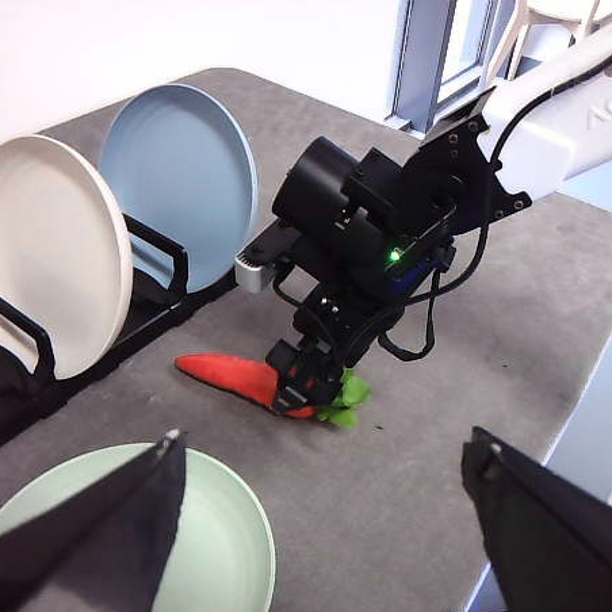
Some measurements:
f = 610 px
Which horizontal and vertical shift centers the end effector on the green plate at (x=225, y=540) (cm)?
Answer: left by 7.3, then down by 22.5
Euclidean distance, fingertips → the carrot at (x=225, y=375) (cm)?
Answer: 41.9
How far forward must the end effector still travel before its fingertips draw level with the green plate at (x=225, y=540) (cm)?
Answer: 24.2
